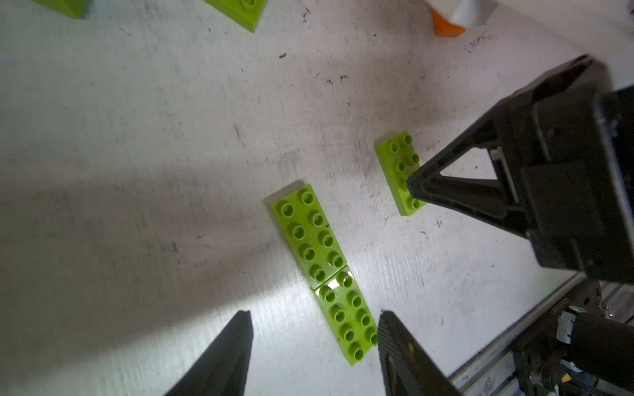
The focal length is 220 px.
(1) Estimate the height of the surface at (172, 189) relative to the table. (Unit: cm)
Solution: Approximately 0.0 centimeters
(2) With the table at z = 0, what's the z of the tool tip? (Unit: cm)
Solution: Approximately 6.4 centimeters
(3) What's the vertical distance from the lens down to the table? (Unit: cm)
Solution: Approximately 15.4 centimeters
